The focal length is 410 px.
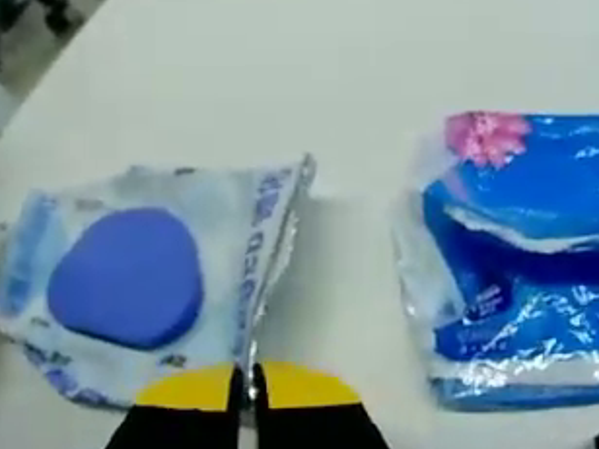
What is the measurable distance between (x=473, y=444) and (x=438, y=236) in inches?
2.63

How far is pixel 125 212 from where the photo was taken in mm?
210

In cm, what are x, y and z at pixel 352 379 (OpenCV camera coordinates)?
(2.0, 5.3, 13.4)

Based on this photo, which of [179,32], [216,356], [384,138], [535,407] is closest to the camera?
[535,407]

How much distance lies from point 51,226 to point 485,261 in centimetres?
24.7

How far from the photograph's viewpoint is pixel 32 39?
121.89 inches

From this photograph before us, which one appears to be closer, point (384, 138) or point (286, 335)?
point (286, 335)

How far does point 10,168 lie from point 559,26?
50.8 cm

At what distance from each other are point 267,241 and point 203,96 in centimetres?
15.7

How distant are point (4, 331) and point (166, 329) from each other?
0.442 feet

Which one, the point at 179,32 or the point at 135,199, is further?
the point at 179,32

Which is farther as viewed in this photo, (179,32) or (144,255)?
(179,32)

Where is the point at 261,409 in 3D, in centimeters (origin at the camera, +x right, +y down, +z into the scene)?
(-0.7, 4.2, 8.6)

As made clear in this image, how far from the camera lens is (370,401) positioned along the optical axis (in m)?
0.13

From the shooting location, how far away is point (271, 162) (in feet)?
0.68

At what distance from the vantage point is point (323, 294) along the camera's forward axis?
15.6 cm

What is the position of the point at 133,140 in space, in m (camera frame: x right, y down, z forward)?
(-0.119, -0.060, 0.276)

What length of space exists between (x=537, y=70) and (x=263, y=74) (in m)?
0.17

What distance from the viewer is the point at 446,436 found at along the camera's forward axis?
0.11 meters

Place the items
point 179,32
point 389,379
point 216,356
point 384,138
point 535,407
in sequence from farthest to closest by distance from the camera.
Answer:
point 179,32 > point 384,138 > point 216,356 > point 389,379 > point 535,407

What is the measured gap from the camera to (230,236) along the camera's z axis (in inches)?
6.90

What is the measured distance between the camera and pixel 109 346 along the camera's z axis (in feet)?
0.57

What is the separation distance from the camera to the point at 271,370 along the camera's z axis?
0.10 meters
